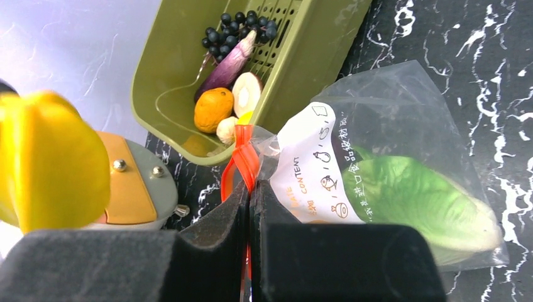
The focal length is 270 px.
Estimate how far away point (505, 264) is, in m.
0.271
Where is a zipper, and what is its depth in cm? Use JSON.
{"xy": [242, 156], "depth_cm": 13.2}
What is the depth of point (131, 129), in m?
0.700
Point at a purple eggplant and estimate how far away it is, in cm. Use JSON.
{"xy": [229, 63], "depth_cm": 45.3}
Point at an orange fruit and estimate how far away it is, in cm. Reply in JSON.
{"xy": [212, 109], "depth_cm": 44.2}
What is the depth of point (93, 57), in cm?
60.5
